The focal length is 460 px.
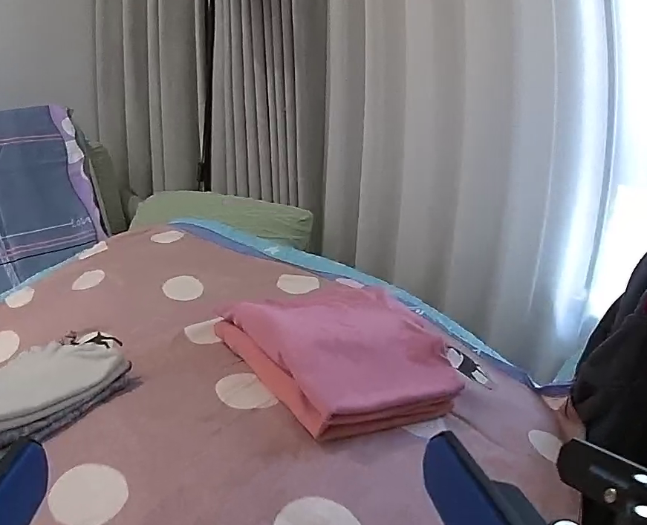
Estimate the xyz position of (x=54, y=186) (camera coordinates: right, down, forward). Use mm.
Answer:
(-723, -226, 1083)

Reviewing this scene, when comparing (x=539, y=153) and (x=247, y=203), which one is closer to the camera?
(x=539, y=153)

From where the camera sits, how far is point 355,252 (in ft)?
3.687

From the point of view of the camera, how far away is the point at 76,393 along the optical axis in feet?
1.252

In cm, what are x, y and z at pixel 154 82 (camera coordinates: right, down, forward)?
(-50.5, -58.1, 128.5)

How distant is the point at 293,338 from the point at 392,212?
0.667 meters

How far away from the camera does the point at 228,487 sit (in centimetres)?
31.7

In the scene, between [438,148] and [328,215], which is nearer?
[438,148]

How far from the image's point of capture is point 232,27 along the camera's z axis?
1.112m

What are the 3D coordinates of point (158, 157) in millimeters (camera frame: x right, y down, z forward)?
(-511, -343, 1359)

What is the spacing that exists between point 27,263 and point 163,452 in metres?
0.860

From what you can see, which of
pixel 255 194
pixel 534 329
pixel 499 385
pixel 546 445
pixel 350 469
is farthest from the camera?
pixel 255 194

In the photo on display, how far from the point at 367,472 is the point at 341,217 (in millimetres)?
824

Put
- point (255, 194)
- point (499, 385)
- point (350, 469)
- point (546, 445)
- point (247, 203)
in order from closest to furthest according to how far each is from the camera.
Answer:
point (350, 469)
point (546, 445)
point (499, 385)
point (247, 203)
point (255, 194)

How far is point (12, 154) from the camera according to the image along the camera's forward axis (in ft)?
3.303

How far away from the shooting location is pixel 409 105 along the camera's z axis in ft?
3.152

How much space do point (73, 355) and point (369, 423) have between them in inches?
12.85

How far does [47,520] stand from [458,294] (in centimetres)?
91.4

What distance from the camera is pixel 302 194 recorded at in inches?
44.98

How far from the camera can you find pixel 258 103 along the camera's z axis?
1.137m

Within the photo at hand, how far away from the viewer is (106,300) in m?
0.696

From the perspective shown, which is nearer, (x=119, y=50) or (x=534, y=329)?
(x=534, y=329)

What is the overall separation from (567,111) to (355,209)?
1.829ft
